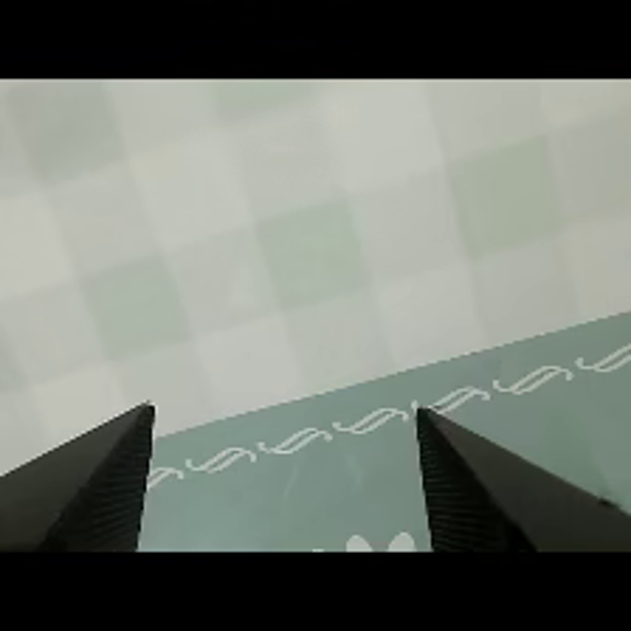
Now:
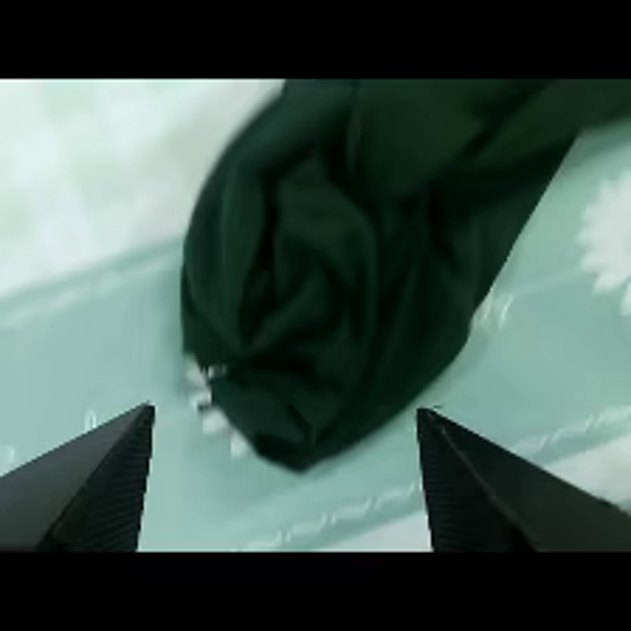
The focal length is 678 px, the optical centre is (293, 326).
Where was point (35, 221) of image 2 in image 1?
[35, 385]
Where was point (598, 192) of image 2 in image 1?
out of view
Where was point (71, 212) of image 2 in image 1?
[92, 376]
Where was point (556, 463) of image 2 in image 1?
out of view
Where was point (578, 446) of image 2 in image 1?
out of view
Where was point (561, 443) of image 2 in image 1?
out of view
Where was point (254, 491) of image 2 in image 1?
out of view
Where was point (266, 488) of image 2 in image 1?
out of view
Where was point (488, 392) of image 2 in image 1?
out of view
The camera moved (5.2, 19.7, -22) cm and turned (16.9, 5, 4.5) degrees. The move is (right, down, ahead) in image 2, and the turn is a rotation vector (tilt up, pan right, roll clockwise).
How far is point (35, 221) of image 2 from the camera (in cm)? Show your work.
Same point in image 1: (35, 385)
Lens distortion: small
Corrected for the turn = (35, 385) rotated by (-16.9, -5, -4.5) degrees = (-45, 631)
Disparity in y = 631 - 221 = 410 px
Pixels from centre = 631 - 326 = 305 px
Depth = (focal length · move down - pixels from centre · move ahead) / disparity = (678 · 19.7 - 305 · (-22)) / 410 = (13356.6 - (-6710)) / 410 = 20066.6 / 410 = 48.9 cm
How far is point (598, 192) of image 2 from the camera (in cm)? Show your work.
Same point in image 1: out of view, so can't triangulate
Depth by eye ≈ 50.3 cm
